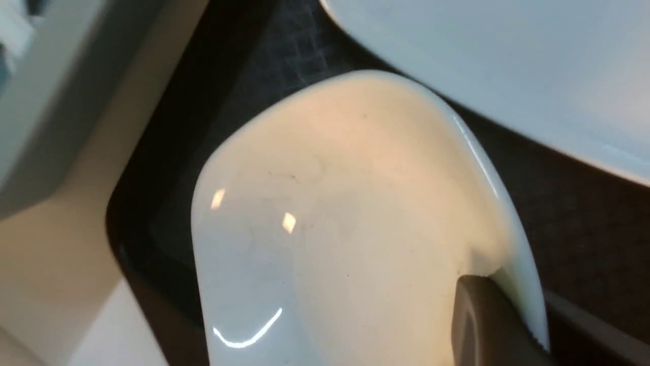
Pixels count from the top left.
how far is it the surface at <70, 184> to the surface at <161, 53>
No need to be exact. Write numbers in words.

eight centimetres

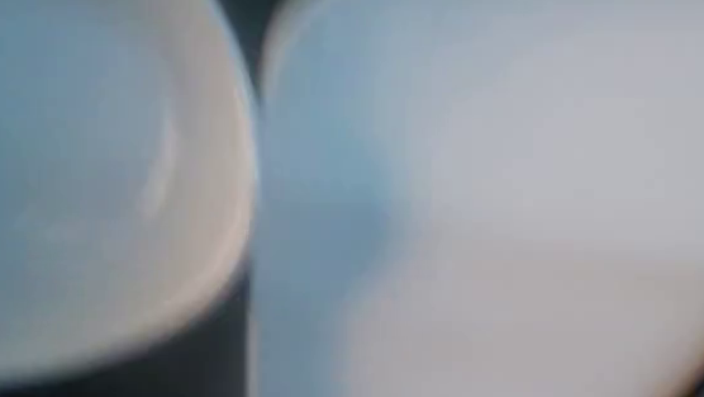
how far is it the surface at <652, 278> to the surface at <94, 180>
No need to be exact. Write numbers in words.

fifteen centimetres

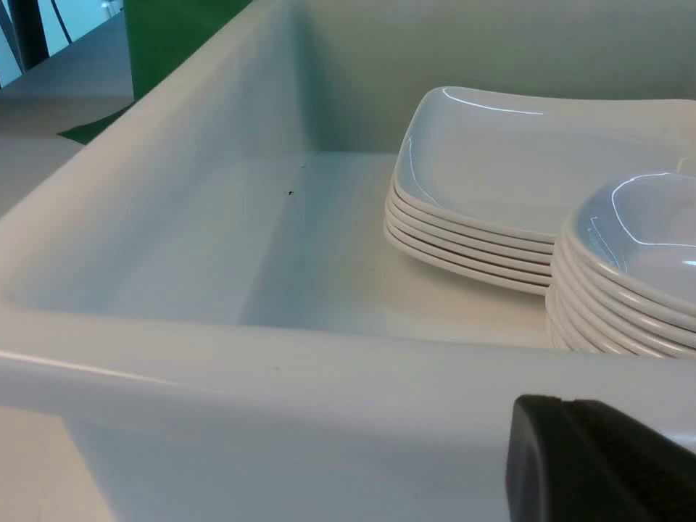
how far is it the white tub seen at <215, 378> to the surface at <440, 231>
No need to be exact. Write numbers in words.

twenty-six centimetres

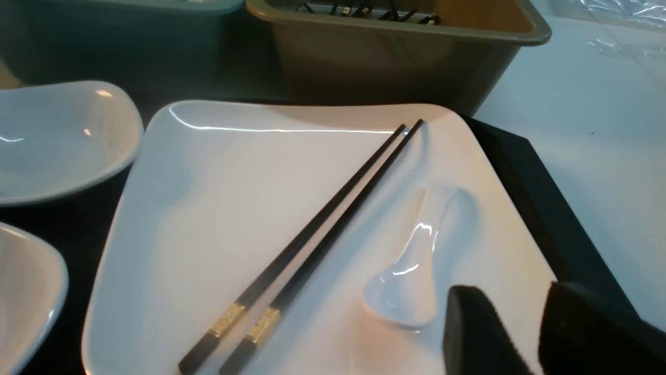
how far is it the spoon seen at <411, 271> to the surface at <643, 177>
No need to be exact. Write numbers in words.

twenty-two centimetres

